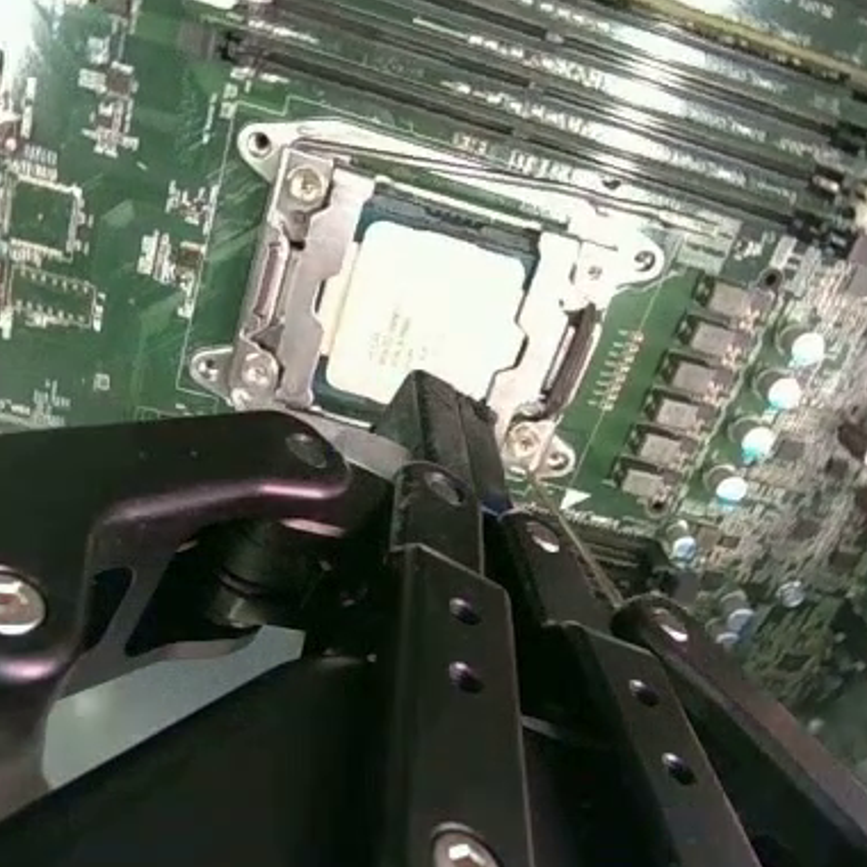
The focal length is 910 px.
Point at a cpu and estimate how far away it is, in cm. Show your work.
Position in the image: (423, 318)
Endpoints: (328, 295), (519, 349)
Size in the image = sqrt((519 - 328)^2 + (349 - 295)^2) = 198 px
Actual size: about 4.8 cm
Distance from the camera = focal length * actual size / size in the image = 910 * 4.8 / 198 = 22.1 cm
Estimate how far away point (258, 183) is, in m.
0.21
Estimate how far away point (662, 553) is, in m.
0.25
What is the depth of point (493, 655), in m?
0.09
